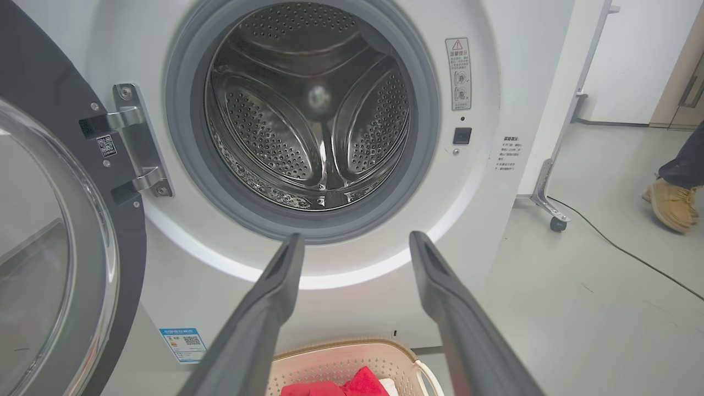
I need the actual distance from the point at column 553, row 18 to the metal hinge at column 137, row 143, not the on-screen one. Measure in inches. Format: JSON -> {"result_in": 18.7}
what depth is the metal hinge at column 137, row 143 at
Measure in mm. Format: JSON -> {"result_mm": 314}
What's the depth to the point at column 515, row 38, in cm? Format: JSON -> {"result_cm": 26.2}
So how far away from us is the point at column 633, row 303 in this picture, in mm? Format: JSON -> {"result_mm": 706}
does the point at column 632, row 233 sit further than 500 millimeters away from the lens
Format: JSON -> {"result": true}
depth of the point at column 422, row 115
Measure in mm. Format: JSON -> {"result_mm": 308}
